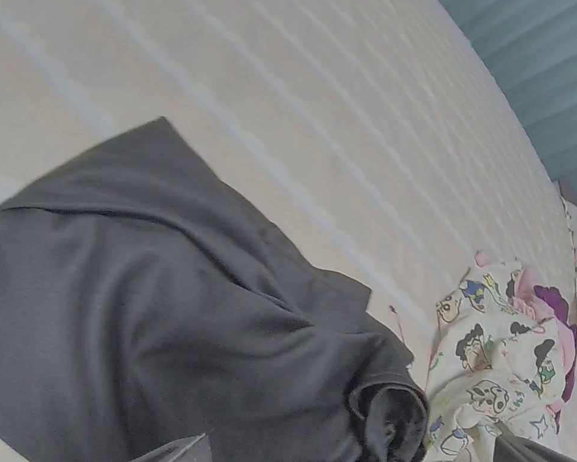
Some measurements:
Query: Camera-to-point at 184,288 range?
a) 15 cm b) 3 cm c) 2 cm d) 7 cm
Result: a)
Query: Camera-to-point at 511,400 range?
a) 20 cm b) 14 cm
Result: a)
Query: Camera-to-point at 531,365 range?
a) 14 cm b) 24 cm c) 42 cm d) 8 cm
Result: b)
Query: Camera-to-point at 200,389 range?
a) 33 cm b) 15 cm
Result: b)
Query: Camera-to-point at 500,135 range?
a) 49 cm b) 34 cm c) 70 cm
Result: c)
